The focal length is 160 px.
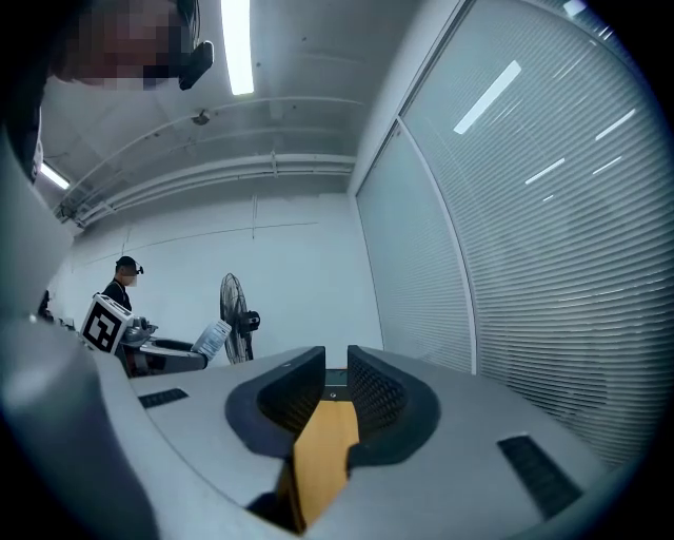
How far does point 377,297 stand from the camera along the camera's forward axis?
1725 mm

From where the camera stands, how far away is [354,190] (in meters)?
1.995

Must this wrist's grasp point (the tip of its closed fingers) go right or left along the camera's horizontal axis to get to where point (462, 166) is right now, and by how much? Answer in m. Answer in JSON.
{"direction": "right", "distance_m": 0.664}

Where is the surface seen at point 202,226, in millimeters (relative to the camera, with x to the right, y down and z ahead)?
(-1928, -593, 1868)

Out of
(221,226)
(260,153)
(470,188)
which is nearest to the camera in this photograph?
(470,188)

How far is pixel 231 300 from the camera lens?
44.26 inches

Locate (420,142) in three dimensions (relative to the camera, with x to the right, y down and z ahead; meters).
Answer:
(0.569, -0.834, 0.830)

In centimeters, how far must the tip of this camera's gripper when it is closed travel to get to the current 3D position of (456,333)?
101.0

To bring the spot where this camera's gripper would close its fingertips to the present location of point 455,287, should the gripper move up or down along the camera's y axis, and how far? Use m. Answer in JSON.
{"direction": "down", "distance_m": 0.061}

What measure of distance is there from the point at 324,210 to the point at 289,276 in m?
1.054

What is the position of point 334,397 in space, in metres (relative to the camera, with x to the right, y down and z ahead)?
(-0.006, 0.510, 0.523)

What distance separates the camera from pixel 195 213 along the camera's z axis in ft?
6.217

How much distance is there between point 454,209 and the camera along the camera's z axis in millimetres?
723

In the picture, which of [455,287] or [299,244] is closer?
[455,287]

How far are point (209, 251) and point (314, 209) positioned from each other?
5.153 ft

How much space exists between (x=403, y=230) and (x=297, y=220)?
142.9 centimetres

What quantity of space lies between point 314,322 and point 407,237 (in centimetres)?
131.5

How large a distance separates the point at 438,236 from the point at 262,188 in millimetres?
2401

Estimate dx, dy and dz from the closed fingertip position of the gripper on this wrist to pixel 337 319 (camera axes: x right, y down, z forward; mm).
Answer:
(26, 547, 1680)

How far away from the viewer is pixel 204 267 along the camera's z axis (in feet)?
5.727

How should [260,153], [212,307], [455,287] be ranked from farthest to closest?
[260,153]
[212,307]
[455,287]

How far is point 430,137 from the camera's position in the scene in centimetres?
74.7

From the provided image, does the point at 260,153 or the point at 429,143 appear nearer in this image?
the point at 429,143

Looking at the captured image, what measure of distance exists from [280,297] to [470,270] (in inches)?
69.92

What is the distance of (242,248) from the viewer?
188.5 centimetres

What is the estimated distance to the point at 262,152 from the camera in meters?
2.113

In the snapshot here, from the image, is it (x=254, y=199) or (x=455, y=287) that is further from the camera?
(x=254, y=199)
